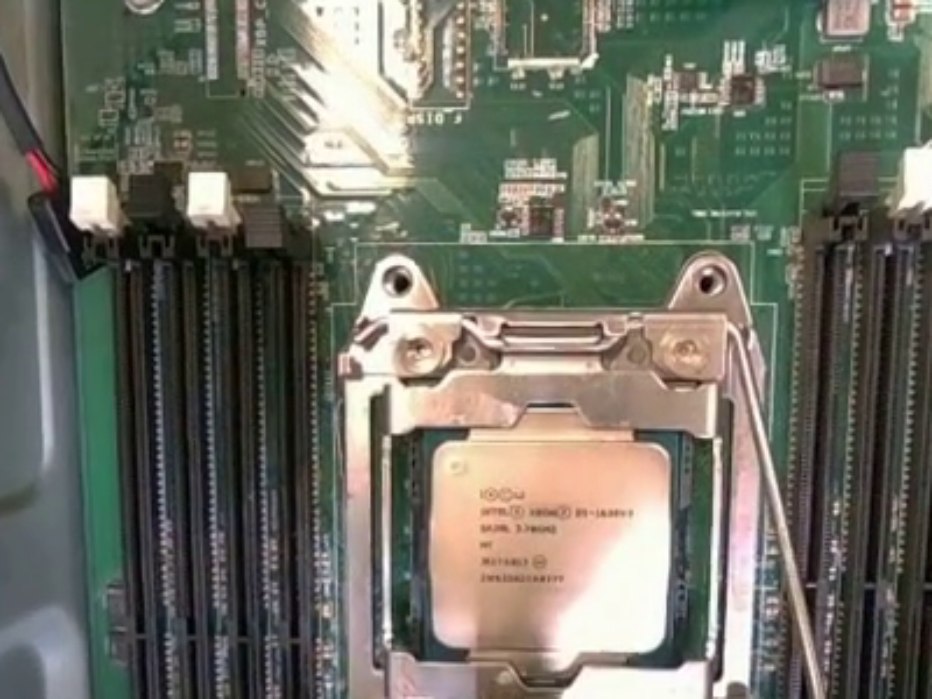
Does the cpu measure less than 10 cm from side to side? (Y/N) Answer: Y.
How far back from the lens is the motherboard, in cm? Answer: 16.1 cm.
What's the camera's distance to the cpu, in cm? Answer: 16.3 cm.
